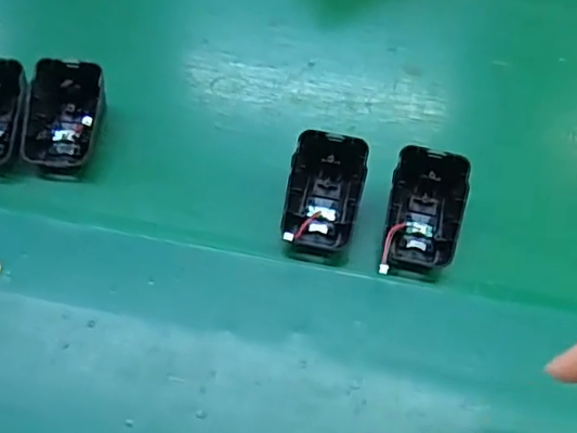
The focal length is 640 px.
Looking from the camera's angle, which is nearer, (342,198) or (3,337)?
(3,337)

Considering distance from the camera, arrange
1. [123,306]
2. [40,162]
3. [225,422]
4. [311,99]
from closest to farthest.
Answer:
[225,422] → [123,306] → [40,162] → [311,99]

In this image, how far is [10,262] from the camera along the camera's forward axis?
378 mm

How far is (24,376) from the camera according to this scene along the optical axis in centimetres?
34.5

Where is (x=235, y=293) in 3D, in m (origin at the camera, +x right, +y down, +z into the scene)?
(-0.030, 0.044, 0.367)

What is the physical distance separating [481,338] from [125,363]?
195 mm

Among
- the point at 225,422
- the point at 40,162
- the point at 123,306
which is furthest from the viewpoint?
the point at 40,162

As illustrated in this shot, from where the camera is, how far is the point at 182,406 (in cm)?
33.3

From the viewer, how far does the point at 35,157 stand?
1.352 ft

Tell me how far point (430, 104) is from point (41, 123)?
26.3cm

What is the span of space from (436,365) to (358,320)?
48 mm

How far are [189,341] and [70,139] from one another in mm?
160

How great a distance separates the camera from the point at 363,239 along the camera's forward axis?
1.369ft

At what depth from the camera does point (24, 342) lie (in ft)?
1.16

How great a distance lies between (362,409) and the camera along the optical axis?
33.1cm

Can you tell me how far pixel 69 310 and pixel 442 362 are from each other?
0.21m

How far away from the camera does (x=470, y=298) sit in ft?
1.25

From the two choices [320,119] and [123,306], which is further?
[320,119]

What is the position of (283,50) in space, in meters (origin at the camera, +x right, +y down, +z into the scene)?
(-0.004, -0.128, 0.489)

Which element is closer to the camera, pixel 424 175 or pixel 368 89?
pixel 424 175

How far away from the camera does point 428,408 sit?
13.11 inches

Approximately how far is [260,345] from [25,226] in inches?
6.35

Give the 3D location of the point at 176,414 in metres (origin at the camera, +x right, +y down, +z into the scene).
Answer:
(-0.056, 0.100, 0.331)
